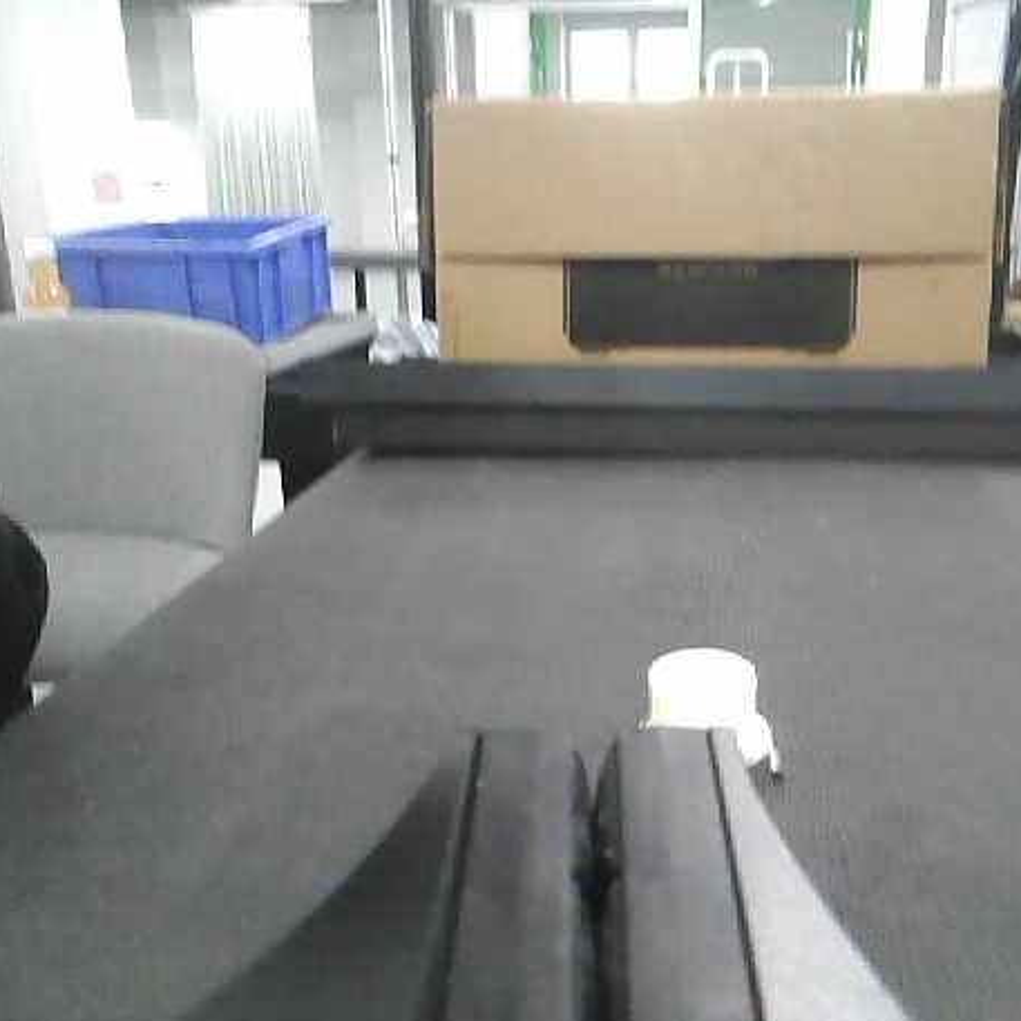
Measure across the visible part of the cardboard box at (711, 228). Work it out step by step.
Real span ≈ 43.8 cm
Endpoints: (436, 228), (993, 228)
Span in the image = 993 - 436 = 557 px
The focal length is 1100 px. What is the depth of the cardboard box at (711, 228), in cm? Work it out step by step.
Distance from the camera = focal length * real span / span in the image = 1100 * 43.8 / 557 = 86.5 cm
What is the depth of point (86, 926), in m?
0.357
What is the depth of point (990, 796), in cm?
42.7
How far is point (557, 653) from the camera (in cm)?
55.7
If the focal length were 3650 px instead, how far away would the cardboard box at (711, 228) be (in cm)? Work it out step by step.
Distance from the camera = focal length * real span / span in the image = 3650 * 43.8 / 557 = 287.0 cm
